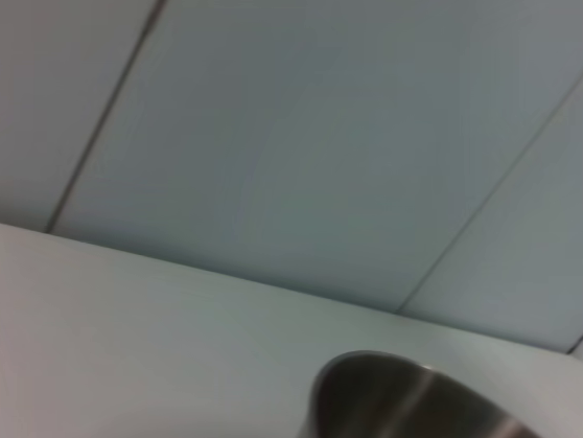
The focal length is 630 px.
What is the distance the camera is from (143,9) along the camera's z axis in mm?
403

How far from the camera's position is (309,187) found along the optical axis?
54.7 cm

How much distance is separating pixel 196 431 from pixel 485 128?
1.277ft

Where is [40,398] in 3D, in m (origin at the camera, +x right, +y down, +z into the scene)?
(-0.126, 0.090, 0.317)

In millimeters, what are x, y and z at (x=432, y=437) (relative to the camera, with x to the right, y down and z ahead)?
(80, 125, 367)

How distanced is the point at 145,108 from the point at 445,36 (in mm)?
245

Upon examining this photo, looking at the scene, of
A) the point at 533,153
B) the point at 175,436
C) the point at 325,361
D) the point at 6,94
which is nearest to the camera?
the point at 175,436

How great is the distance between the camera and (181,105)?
0.450 meters

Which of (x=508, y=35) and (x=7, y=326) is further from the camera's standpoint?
(x=508, y=35)

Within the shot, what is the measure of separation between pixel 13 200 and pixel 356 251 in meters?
0.317

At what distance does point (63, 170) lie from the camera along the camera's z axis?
44.1 centimetres

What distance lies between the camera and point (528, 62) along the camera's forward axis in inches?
22.51

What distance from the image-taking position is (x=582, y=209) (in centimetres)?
74.9

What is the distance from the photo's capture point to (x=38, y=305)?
1.238 ft

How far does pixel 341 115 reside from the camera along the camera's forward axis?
0.515m

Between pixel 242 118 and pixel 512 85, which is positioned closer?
pixel 242 118

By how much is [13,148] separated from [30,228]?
0.219 ft

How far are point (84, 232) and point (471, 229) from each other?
1.313 feet

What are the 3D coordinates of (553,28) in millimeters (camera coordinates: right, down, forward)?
(224, -163, 561)

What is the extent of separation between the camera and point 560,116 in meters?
0.634

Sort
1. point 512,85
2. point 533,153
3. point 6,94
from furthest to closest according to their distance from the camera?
1. point 533,153
2. point 512,85
3. point 6,94

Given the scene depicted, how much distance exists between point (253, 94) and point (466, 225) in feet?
1.005

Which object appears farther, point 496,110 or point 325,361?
point 496,110
